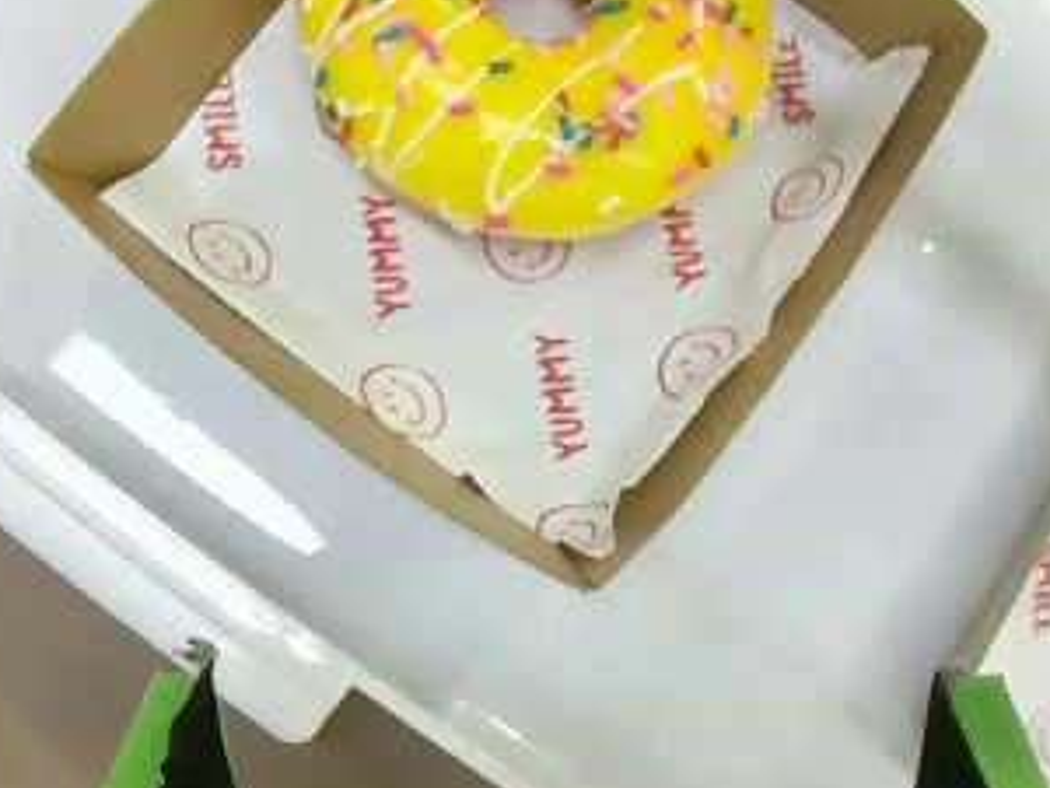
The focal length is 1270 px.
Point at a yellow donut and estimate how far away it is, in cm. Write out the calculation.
Location: (519, 134)
Opposite edges: (302, 10), (768, 10)
Apparent size = 768 - 302 = 466 px
Actual size ~ 9.0 cm
Depth = focal length * actual size / apparent size = 1270 * 9.0 / 466 = 24.5 cm
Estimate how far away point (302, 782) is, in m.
0.238
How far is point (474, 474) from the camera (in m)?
0.238
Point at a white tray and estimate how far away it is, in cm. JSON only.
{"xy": [712, 719], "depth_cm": 24.0}
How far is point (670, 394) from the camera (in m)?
0.244
